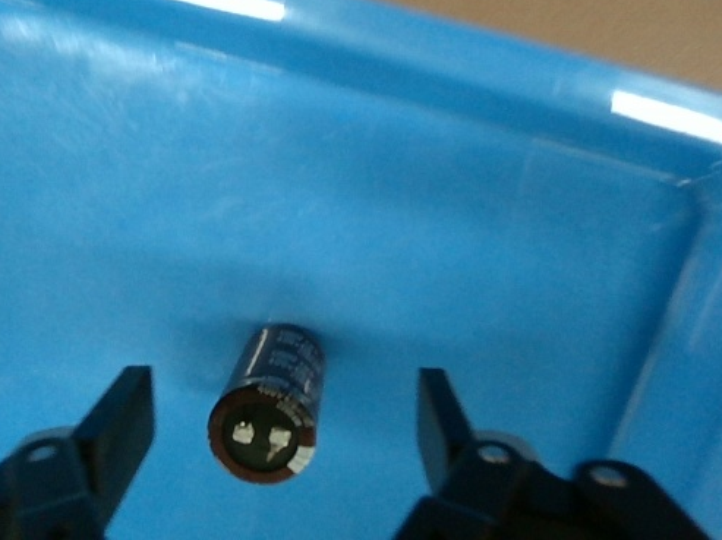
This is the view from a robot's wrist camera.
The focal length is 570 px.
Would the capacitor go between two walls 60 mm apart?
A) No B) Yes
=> B)
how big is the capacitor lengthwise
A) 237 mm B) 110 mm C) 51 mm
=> C)
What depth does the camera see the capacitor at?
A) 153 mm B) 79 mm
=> A)
